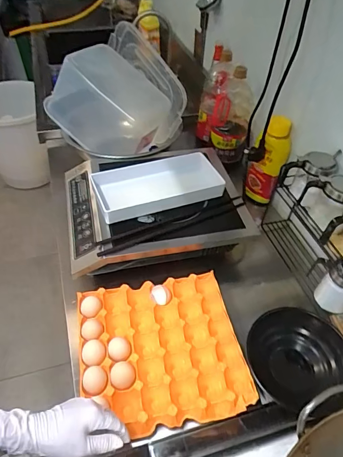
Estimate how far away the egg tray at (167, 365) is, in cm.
67.5
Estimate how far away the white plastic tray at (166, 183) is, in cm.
86.4
